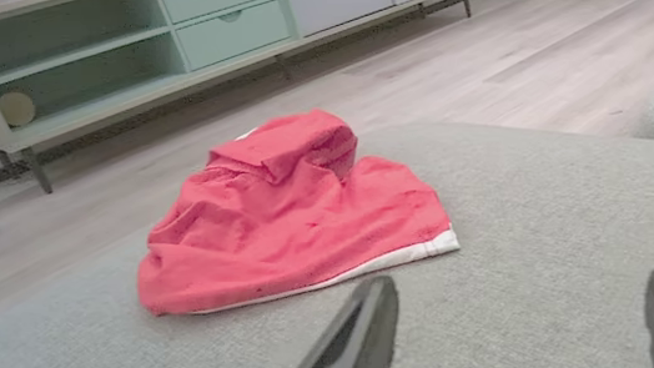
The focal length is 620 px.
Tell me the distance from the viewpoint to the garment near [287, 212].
Its depth is about 0.45 m.
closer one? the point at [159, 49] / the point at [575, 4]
Looks like the point at [159, 49].
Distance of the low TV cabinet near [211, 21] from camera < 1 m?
no
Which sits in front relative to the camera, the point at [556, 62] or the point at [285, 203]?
Going with the point at [285, 203].
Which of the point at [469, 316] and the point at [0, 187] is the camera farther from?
The point at [0, 187] is more distant.
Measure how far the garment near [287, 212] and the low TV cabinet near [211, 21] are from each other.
Approximately 1.96 m.
